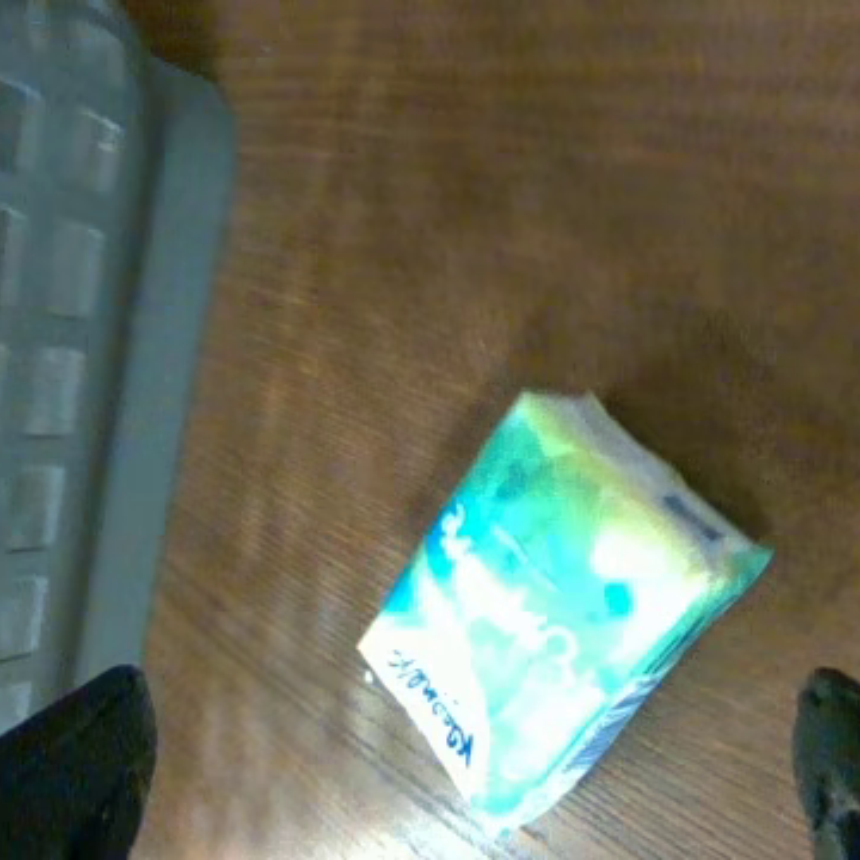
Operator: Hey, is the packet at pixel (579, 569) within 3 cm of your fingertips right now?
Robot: Nope
